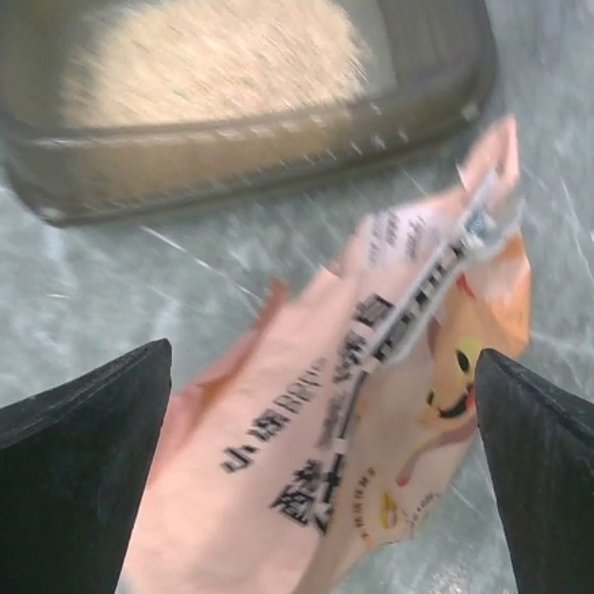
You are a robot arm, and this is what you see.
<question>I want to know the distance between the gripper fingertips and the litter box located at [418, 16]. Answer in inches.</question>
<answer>12.1</answer>
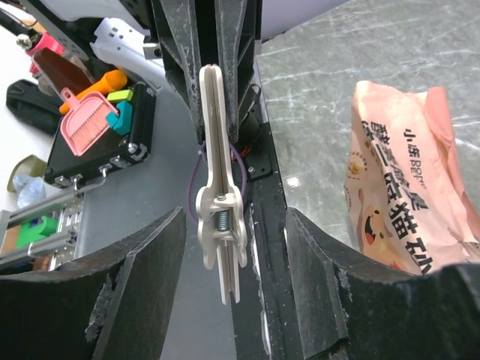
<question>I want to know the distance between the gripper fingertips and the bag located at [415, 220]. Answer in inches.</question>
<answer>6.8</answer>
